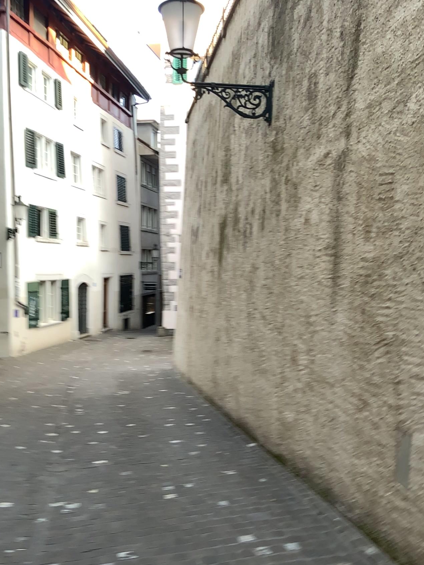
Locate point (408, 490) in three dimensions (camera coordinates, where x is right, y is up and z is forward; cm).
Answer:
(98, -104, 270)

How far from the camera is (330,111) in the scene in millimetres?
3896

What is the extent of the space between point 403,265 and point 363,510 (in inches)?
59.0

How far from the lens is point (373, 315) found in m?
3.08

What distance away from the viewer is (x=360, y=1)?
3432mm

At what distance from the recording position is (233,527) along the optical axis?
3.41 meters

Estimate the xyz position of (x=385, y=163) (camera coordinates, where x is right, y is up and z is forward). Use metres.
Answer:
(0.98, 0.67, 3.01)

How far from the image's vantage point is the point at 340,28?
12.3 ft

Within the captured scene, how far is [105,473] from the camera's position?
4731 mm

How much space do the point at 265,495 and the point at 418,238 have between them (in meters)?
2.32

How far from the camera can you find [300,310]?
4366 millimetres

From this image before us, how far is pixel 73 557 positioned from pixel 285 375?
7.52 feet

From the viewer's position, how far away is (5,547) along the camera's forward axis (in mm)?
3305

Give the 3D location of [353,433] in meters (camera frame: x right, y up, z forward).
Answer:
(0.87, -0.93, 3.31)

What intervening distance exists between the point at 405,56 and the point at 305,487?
3127 millimetres

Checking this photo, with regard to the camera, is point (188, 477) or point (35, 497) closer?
point (35, 497)

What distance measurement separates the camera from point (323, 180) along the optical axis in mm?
3982

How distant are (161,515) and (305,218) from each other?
2488 millimetres

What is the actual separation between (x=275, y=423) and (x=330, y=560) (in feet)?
6.66
